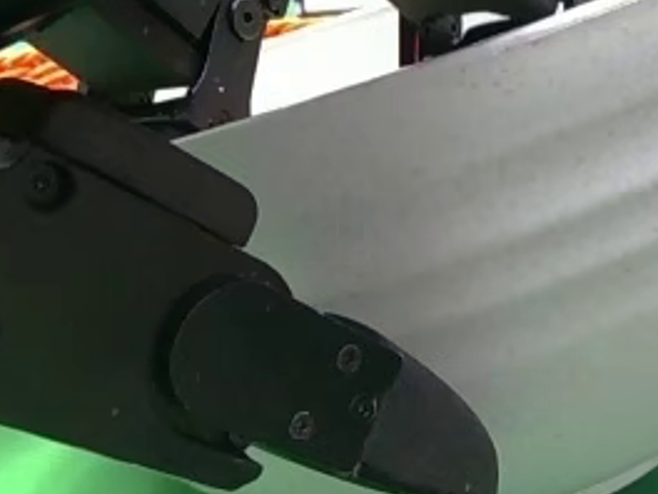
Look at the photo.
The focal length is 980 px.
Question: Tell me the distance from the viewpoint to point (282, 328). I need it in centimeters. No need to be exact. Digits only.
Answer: 11

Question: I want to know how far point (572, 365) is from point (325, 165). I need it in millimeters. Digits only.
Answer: 54

